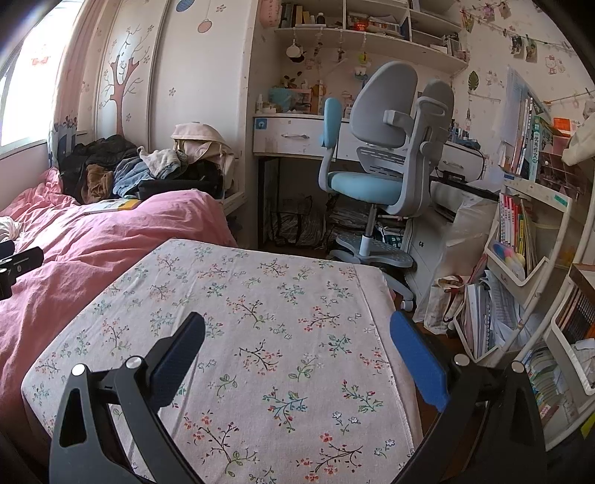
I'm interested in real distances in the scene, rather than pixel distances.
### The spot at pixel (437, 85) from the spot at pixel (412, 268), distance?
about 83.4 centimetres

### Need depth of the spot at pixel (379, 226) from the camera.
about 138.4 centimetres

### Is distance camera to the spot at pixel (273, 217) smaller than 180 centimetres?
yes

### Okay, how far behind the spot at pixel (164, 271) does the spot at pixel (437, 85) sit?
about 7.1 centimetres

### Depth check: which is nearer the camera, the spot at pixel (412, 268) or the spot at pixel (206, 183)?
the spot at pixel (206, 183)

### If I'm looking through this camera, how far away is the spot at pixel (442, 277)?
about 74.7 centimetres

